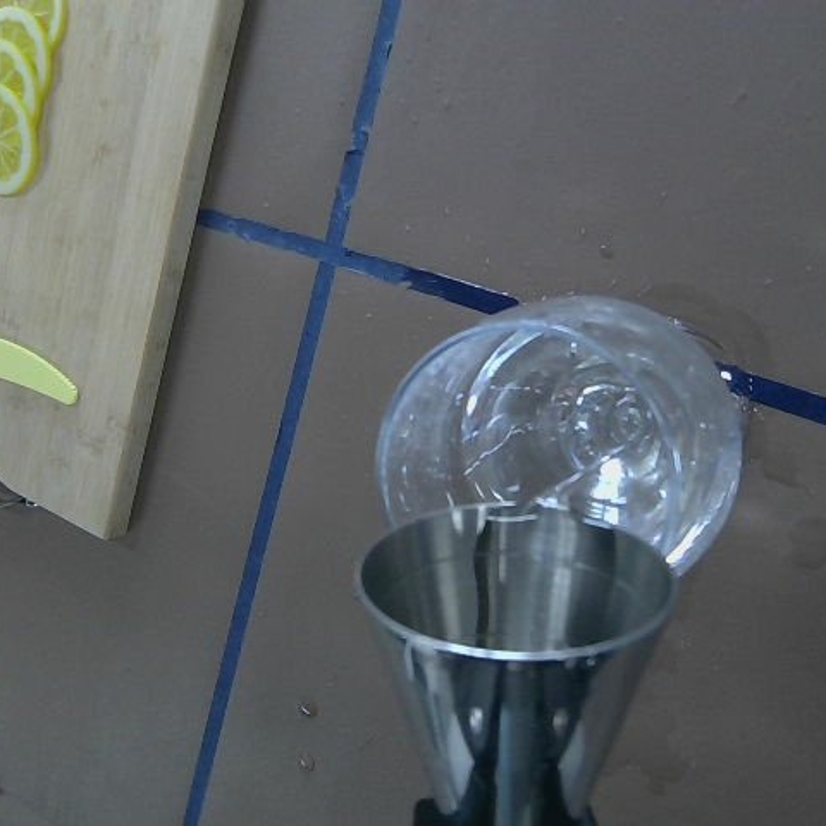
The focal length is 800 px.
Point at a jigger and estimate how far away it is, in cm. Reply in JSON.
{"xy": [518, 623], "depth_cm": 20.2}
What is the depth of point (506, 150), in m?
0.36
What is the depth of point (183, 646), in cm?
45.5
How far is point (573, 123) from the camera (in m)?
0.34
